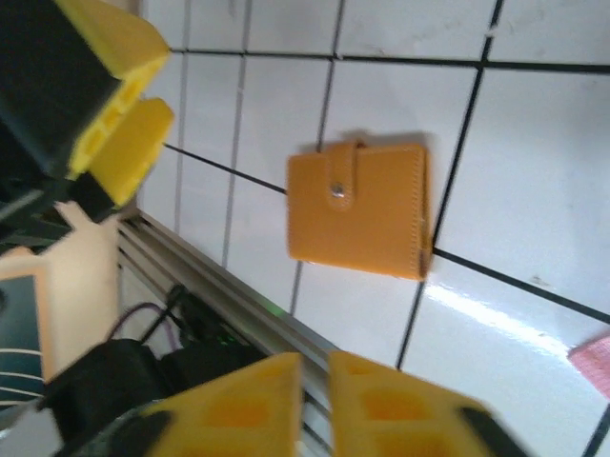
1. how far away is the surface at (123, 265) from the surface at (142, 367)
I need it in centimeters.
32.2
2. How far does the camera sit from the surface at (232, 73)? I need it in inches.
12.9
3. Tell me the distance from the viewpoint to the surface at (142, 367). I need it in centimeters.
29.3
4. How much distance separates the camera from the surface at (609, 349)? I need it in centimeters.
16.3
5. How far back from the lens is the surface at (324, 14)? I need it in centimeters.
24.9
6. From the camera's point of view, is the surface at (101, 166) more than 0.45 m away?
No.
